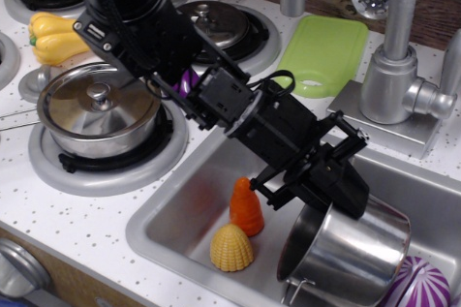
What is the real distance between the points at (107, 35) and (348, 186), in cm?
18.9
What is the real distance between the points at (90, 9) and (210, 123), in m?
0.115
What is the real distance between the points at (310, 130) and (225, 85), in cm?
6.9
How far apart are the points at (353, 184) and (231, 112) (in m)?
0.105
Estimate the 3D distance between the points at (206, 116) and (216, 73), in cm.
3.1
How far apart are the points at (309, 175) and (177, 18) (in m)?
0.146
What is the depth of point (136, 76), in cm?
34.6
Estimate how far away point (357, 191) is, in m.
0.425
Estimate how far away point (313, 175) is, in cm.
40.8
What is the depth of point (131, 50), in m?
0.327
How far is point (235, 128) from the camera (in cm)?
39.2
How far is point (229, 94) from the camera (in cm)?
39.3
